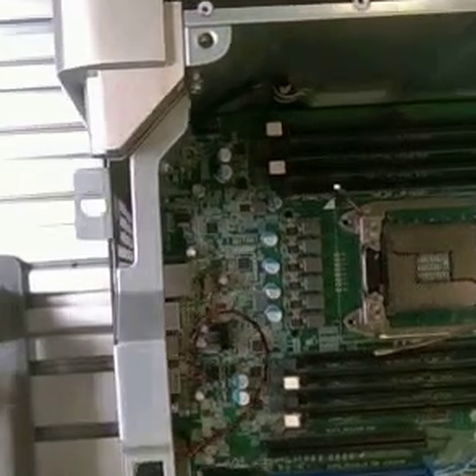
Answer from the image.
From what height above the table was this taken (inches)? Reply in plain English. The camera is 14.7 in above the table.
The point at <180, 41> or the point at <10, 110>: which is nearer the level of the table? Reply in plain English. Of the point at <180, 41> and the point at <10, 110>, the point at <10, 110> is lower.
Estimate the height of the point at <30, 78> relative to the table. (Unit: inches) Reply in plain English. The point at <30, 78> is 0.0 in above the table.
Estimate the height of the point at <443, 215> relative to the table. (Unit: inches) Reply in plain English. The point at <443, 215> is 0.8 in above the table.
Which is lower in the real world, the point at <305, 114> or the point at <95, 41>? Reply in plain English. Of the point at <305, 114> and the point at <95, 41>, the point at <305, 114> is lower.
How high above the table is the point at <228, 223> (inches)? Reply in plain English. The point at <228, 223> is 0.7 in above the table.
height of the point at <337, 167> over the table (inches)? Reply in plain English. The point at <337, 167> is 0.8 in above the table.
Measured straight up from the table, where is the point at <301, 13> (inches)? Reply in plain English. Relative to the table, the height of the point at <301, 13> is 6.7 in.
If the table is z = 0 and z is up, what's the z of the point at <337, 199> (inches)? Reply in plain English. The point at <337, 199> is 0.7 in above the table.
